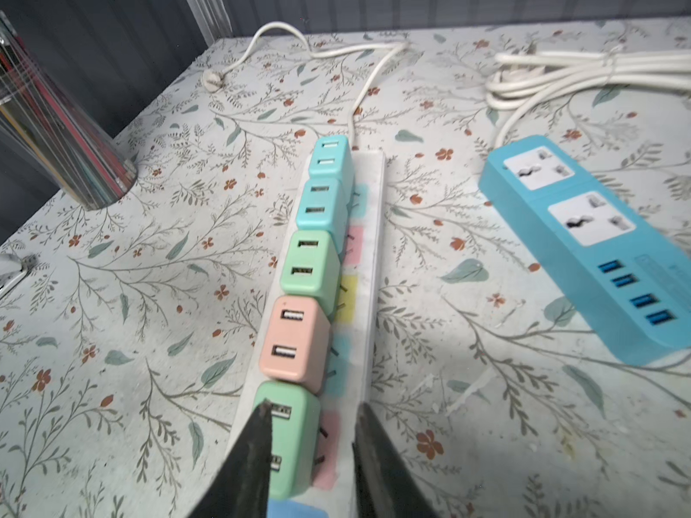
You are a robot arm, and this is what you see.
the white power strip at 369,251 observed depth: 0.220 m
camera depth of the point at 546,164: 0.235 m
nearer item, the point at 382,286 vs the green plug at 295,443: The green plug at 295,443
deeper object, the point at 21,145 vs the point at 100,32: The point at 100,32
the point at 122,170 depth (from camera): 0.347 m
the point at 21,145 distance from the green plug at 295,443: 0.406 m
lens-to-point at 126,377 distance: 0.228 m
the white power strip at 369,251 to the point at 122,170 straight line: 0.349 m
